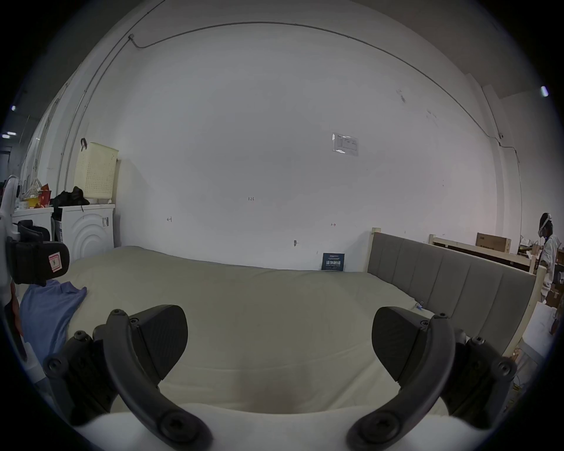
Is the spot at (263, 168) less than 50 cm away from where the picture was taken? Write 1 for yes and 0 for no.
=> 0
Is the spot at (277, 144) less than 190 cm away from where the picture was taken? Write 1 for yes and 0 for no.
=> 1
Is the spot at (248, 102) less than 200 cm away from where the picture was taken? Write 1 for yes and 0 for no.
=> 1
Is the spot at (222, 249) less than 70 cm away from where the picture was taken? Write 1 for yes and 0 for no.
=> 0
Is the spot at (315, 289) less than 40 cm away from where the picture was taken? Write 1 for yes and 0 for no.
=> 0
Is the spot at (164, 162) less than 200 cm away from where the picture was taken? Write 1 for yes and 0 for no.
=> 1
